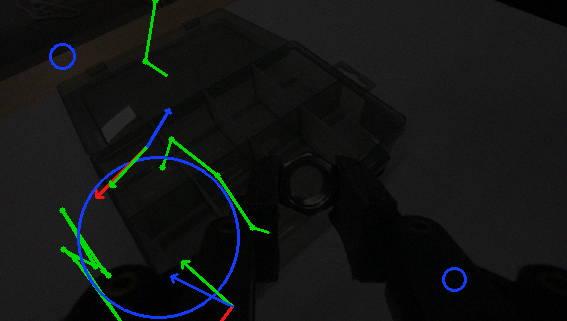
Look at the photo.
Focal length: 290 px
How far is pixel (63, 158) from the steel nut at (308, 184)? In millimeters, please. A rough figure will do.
approximately 219 millimetres

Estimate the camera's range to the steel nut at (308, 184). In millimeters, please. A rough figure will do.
approximately 231 millimetres

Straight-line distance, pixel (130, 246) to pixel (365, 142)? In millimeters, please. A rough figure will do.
approximately 203 millimetres

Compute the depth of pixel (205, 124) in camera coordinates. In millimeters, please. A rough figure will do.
approximately 268 millimetres

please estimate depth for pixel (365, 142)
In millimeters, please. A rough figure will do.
approximately 250 millimetres

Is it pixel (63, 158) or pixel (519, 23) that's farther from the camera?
pixel (519, 23)

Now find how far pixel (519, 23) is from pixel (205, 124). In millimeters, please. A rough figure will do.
approximately 370 millimetres

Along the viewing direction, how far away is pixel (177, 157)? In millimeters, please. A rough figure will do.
approximately 235 millimetres

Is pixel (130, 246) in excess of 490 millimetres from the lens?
no

